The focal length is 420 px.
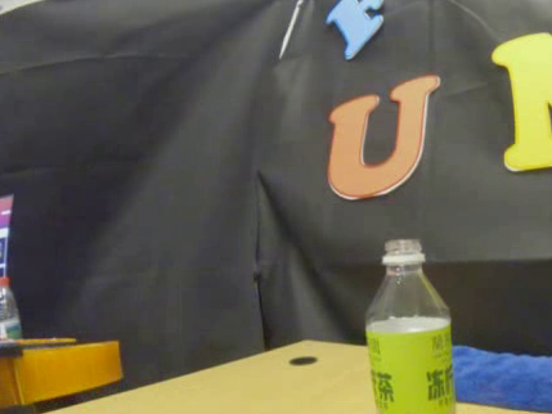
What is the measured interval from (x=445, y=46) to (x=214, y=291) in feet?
3.123

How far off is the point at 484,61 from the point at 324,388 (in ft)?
2.538

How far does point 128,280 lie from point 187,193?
337 mm

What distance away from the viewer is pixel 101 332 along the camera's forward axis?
3.555 ft

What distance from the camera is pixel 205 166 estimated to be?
4.464 feet

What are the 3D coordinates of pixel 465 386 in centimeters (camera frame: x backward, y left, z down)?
(-46.0, -23.9, 26.1)

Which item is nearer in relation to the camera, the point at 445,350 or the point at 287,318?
the point at 445,350

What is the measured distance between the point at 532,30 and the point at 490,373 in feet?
2.451

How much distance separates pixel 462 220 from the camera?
75.0 cm

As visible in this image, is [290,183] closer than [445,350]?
No

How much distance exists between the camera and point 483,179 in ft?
2.395

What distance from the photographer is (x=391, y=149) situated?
0.950 m

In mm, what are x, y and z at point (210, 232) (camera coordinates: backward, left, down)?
(-1301, 201, 73)

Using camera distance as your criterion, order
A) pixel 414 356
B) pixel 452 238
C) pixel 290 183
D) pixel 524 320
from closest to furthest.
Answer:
1. pixel 414 356
2. pixel 524 320
3. pixel 452 238
4. pixel 290 183

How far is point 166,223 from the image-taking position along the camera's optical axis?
126.5cm

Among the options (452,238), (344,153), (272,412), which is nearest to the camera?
(272,412)

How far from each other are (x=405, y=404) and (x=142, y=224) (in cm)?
112.1

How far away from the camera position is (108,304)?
1.118 metres

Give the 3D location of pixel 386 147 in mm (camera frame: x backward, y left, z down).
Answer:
(-966, -243, -162)

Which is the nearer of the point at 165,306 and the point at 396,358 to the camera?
the point at 396,358

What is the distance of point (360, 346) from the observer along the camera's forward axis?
859 mm

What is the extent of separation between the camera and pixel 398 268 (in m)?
0.273

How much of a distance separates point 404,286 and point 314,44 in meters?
1.312
